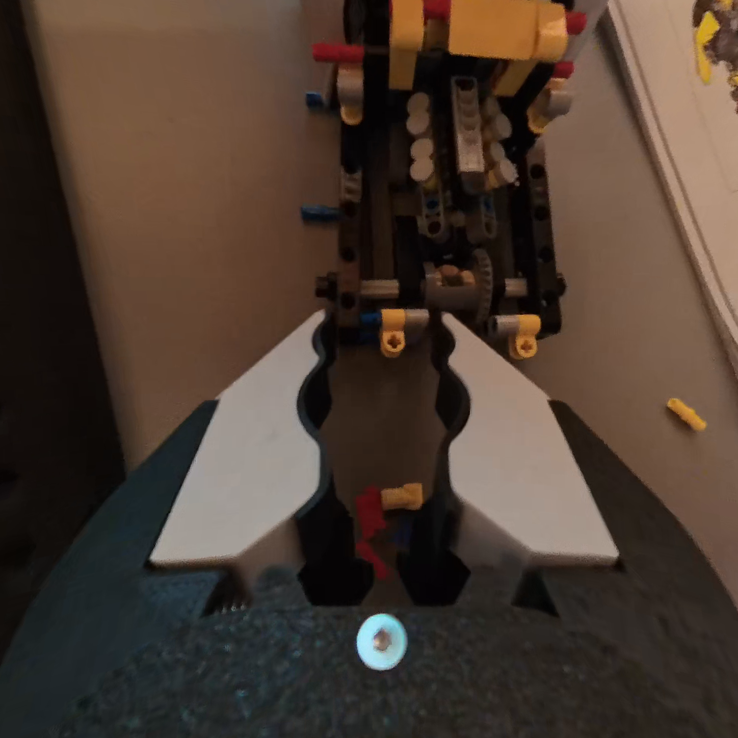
the point at <596, 121> camera distance: 7.1 in
distance from camera to the point at <136, 597>: 2.4 in
the point at <69, 254> depth value: 5.8 in
true distance the point at <596, 121> to the point at <137, 12>: 7.8 in
